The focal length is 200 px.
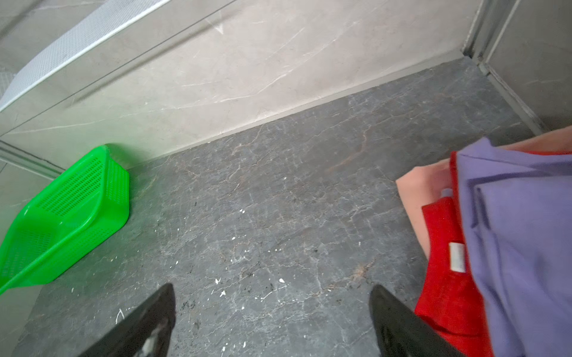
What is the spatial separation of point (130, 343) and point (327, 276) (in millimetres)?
284

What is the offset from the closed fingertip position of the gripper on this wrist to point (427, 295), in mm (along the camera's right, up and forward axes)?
(166, -66, 119)

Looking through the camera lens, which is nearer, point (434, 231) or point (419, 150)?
point (434, 231)

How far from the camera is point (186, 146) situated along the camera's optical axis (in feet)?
1.918

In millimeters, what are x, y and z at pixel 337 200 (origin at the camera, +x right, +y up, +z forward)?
(112, -35, 348)

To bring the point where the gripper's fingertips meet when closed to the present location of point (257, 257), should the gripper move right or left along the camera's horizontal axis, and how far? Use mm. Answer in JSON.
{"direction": "left", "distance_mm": 28}

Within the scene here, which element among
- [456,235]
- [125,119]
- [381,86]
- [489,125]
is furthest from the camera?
[125,119]

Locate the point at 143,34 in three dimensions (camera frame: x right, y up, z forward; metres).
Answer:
(-0.236, 0.248, 0.365)

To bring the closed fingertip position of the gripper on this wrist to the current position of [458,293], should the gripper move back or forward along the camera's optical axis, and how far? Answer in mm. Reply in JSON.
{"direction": "forward", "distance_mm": 98}

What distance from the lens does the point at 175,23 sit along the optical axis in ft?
1.159

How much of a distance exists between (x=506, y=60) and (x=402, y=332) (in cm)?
53.1

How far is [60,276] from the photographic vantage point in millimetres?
542

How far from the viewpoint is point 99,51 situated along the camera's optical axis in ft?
1.267

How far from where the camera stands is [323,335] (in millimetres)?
273

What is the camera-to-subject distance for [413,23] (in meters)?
0.366

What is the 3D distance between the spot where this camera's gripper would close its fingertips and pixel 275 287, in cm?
25.7

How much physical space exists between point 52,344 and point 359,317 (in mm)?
664

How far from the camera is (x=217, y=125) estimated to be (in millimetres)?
549

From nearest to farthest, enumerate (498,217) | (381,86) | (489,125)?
(498,217), (489,125), (381,86)

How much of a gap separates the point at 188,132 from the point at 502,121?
647mm

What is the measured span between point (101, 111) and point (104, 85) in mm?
85

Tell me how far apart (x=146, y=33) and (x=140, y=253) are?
1.418ft

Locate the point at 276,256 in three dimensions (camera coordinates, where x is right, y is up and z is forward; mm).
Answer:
(5, -126, 345)

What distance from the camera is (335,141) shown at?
0.403 meters

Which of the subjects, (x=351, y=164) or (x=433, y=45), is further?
(x=433, y=45)

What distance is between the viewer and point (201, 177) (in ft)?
1.648

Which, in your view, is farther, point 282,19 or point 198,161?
point 198,161
